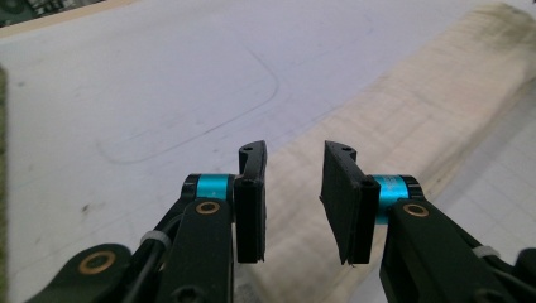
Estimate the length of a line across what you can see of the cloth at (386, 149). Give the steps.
True span: about 8.6 cm
Opposite edges: (339, 109), (437, 192)
Apparent span = sqrt((437 - 339)^2 + (192 - 109)^2) = 128 px
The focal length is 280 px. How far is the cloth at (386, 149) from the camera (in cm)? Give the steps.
Depth = focal length * true span / apparent span = 280 * 8.6 / 128 = 18.8 cm
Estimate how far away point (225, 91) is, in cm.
22.3
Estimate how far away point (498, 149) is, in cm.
18.6
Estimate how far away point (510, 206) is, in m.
0.162
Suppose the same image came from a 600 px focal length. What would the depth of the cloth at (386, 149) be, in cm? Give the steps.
Depth = focal length * true span / apparent span = 600 * 8.6 / 128 = 40.3 cm
